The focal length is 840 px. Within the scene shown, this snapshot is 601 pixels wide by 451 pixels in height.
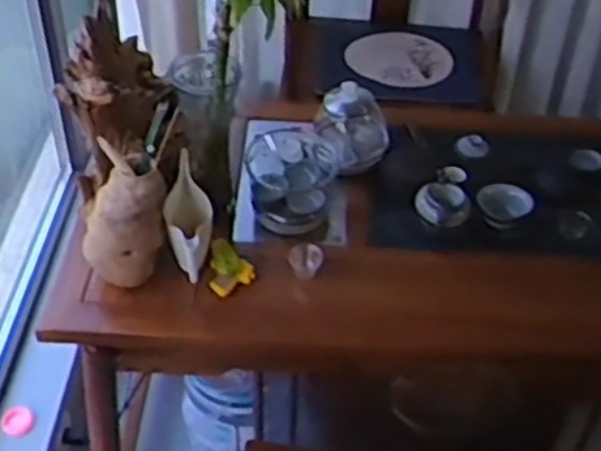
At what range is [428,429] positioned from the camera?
1577mm

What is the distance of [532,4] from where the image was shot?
2317 mm

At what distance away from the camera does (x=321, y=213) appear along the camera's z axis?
1.470 m

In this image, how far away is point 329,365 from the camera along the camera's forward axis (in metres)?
1.411

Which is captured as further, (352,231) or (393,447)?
(393,447)

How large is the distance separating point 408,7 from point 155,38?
0.771 metres

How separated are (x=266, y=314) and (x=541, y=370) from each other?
1.529 feet

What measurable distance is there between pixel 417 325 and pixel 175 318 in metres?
0.381

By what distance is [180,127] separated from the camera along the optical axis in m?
1.348

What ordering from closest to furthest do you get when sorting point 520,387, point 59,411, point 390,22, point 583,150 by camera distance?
1. point 520,387
2. point 583,150
3. point 59,411
4. point 390,22

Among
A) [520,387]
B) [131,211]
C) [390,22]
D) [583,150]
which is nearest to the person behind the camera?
[131,211]

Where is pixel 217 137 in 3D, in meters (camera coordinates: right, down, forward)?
(-0.133, -0.140, 1.343)

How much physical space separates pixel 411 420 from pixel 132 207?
2.313 ft

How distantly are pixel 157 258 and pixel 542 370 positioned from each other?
0.656m

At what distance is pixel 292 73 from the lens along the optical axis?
2.081 meters

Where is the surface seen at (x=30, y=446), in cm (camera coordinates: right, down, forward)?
(-56.4, 46.2, 177.7)

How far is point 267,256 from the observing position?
1369 mm

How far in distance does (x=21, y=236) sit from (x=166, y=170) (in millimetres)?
982

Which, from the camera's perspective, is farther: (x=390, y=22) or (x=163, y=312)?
(x=390, y=22)

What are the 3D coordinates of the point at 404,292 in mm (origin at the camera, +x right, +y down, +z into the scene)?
(165, 106, 1317)

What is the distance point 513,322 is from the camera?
1303mm

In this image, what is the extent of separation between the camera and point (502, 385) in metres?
1.425
